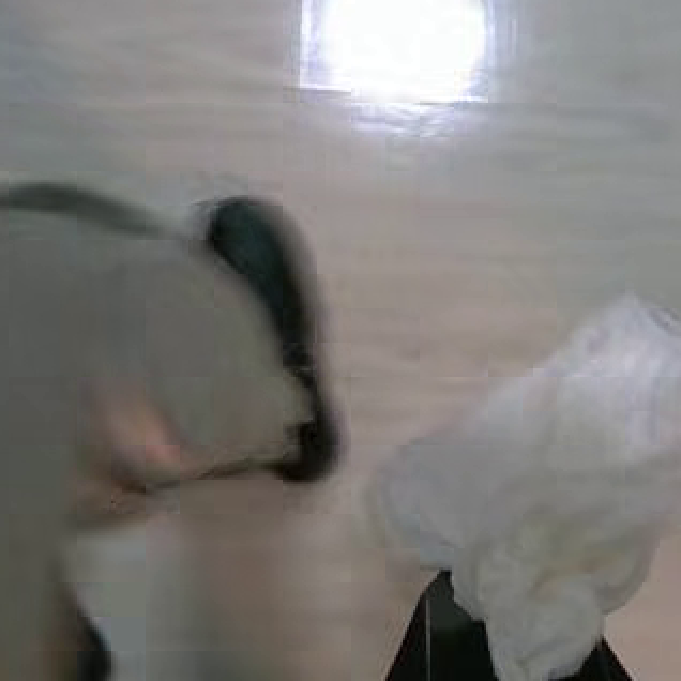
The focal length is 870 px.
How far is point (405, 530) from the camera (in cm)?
9.3
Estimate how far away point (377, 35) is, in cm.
54.6
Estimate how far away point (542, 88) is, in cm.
55.2
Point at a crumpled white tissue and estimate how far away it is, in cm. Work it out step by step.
Location: (570, 482)
Endpoints: (506, 383), (645, 576)
Size in the image = √((645 − 506)² + (576 − 383)²) = 238 px
True size ≈ 2.6 cm
Distance = focal length × true size ÷ size in the image = 870 × 2.6 ÷ 238 = 9.5 cm
